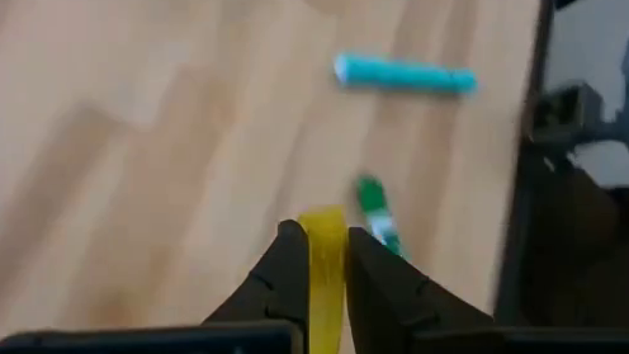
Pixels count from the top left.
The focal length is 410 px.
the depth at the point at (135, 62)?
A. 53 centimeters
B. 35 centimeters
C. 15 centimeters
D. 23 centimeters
D
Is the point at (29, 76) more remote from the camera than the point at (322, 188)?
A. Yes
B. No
B
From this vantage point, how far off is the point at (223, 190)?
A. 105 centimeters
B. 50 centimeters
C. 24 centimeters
C
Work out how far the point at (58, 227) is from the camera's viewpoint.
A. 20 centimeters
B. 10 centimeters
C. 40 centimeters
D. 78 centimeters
A
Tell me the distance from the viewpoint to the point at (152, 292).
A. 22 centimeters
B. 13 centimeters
A
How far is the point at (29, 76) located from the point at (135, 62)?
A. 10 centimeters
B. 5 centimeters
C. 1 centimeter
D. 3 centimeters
B
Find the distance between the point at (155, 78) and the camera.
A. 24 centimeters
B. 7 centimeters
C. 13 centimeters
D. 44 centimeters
A
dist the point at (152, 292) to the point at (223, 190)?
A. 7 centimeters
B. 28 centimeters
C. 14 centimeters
A
